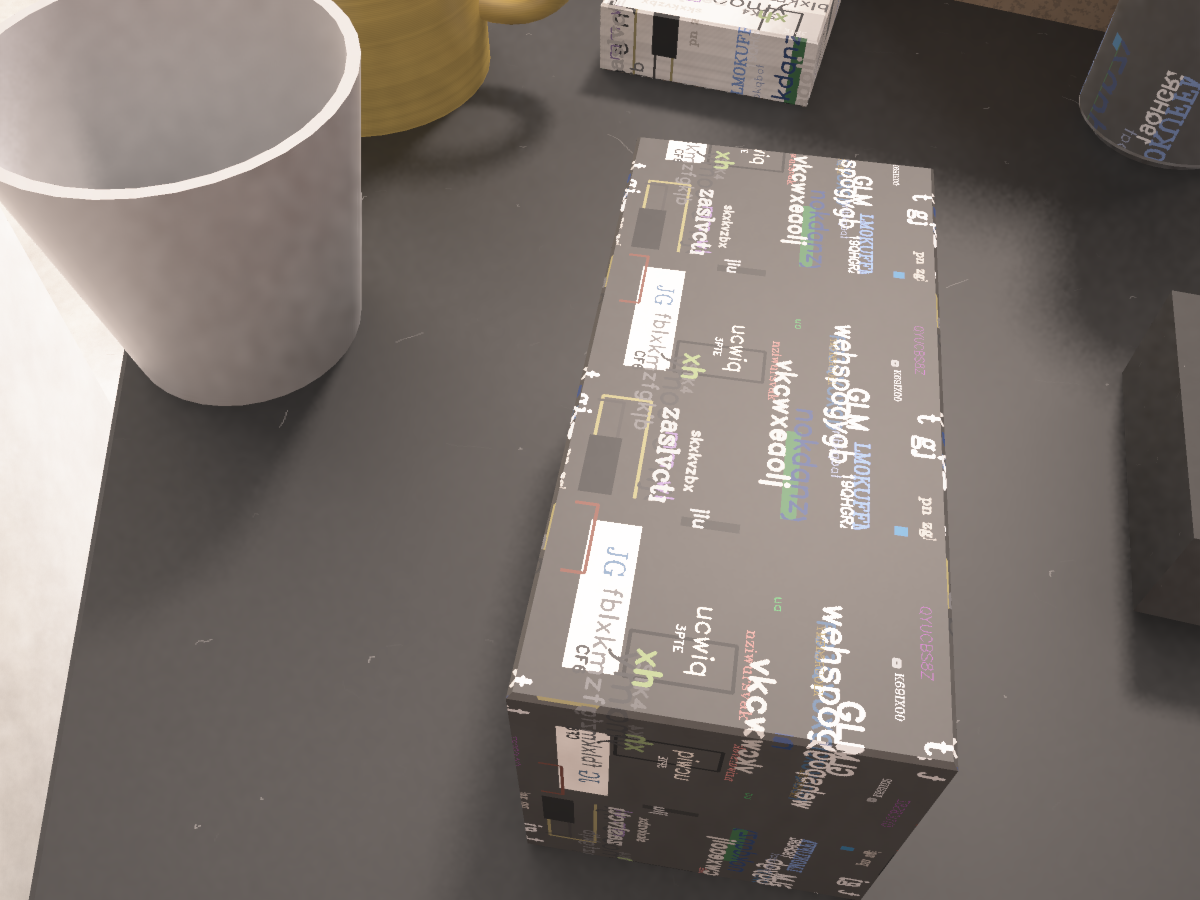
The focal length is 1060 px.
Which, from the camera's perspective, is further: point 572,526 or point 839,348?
point 839,348

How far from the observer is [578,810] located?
181 mm

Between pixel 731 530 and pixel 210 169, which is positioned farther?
pixel 210 169

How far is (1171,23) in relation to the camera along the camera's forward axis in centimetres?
29.5

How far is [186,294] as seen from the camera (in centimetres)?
22.5

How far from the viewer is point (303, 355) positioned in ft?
0.854

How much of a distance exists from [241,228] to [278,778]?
0.110 metres

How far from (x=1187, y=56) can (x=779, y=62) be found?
115 millimetres

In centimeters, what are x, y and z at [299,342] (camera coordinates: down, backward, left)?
(-2.6, -25.5, 7.3)

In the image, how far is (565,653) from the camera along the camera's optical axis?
15.2cm

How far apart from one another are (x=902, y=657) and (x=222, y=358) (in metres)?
0.171

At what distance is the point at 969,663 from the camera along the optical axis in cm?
22.5

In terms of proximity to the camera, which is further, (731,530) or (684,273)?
(684,273)

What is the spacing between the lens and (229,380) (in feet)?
0.840

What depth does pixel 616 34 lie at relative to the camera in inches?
13.57

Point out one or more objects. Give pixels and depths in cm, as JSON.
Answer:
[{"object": "box", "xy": [749, 532], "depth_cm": 16.5}]

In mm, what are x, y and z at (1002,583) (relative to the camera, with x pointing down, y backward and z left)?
(30, -237, -90)

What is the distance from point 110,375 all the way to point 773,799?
148.1 cm
